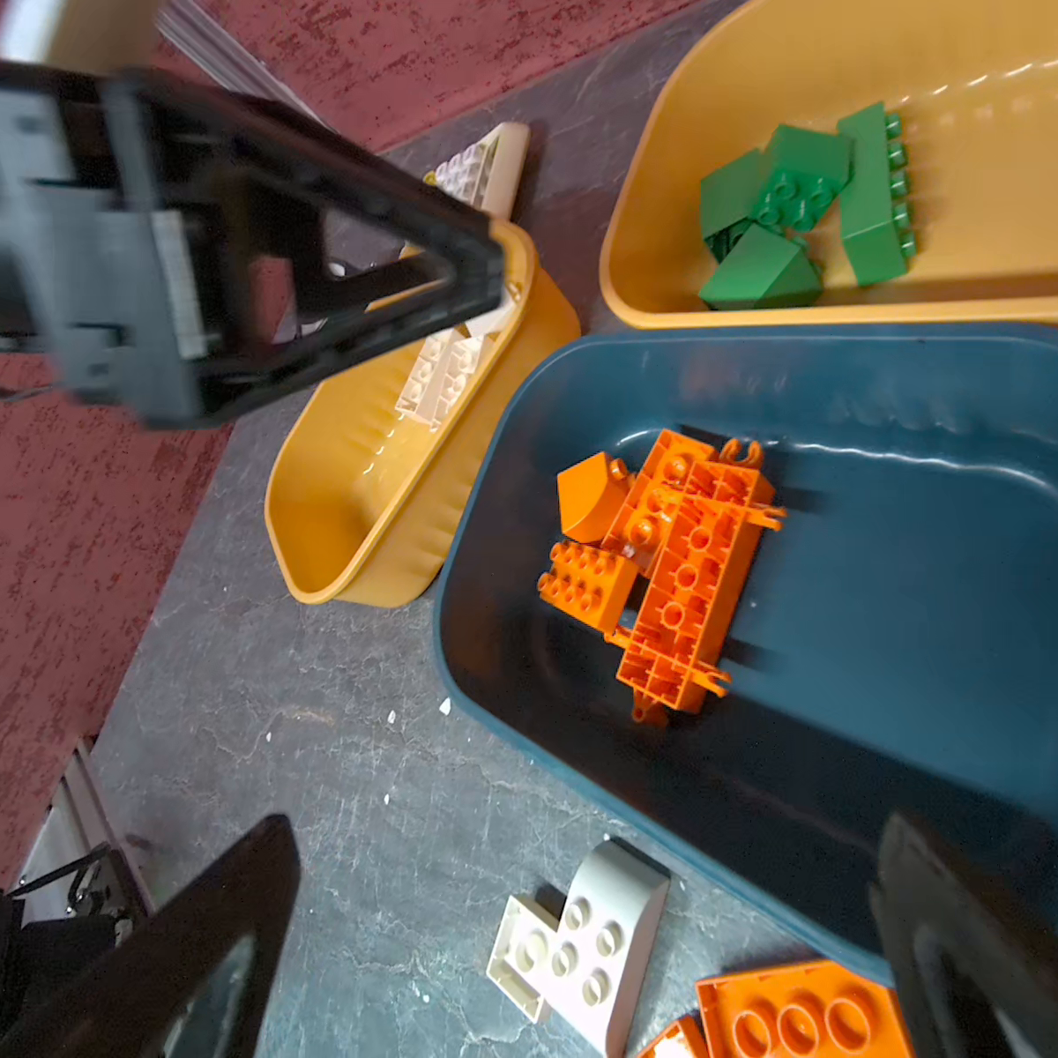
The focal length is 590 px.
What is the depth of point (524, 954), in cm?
25.6
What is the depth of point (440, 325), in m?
0.15
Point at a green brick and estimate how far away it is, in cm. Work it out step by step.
Position in the image: (879, 240)
Endpoints: (863, 110), (883, 280)
Apparent span = sqrt((883 - 863)**2 + (280 - 110)**2) = 171 px
Actual span ~ 6.9 cm
Distance = focal length * actual span / apparent span = 590 * 6.9 / 171 = 23.8 cm
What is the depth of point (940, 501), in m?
0.22
